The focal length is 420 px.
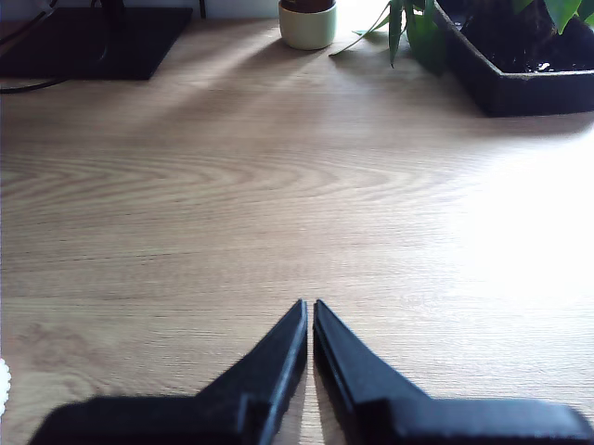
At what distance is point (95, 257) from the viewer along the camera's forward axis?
0.27m

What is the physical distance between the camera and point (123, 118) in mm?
373

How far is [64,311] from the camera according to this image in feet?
0.79

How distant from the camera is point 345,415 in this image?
0.08 metres

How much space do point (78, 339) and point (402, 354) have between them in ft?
0.56

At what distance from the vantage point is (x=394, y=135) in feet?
1.16

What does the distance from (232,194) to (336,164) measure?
0.08 meters

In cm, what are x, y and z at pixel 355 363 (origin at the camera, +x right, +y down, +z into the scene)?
(1.1, 3.0, 9.0)

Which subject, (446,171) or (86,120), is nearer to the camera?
(446,171)

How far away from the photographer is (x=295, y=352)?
9.6 centimetres

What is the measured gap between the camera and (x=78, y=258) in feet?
0.88

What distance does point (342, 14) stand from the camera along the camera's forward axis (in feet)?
1.78

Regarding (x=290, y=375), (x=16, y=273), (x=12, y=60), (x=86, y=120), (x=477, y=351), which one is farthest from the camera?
(x=12, y=60)

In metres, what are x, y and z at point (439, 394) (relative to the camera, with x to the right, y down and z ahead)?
(0.066, 0.082, 0.203)

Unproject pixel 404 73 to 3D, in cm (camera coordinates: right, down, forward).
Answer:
(10.2, -15.3, 42.6)

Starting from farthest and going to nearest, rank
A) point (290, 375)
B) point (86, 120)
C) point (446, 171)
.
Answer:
point (86, 120) > point (446, 171) > point (290, 375)

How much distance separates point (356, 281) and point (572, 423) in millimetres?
197

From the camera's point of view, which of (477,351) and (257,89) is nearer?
(477,351)

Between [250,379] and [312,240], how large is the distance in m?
0.19

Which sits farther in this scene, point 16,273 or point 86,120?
point 86,120

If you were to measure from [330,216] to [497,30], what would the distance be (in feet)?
0.97

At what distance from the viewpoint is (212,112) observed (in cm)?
37.8

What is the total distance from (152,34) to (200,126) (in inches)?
7.18
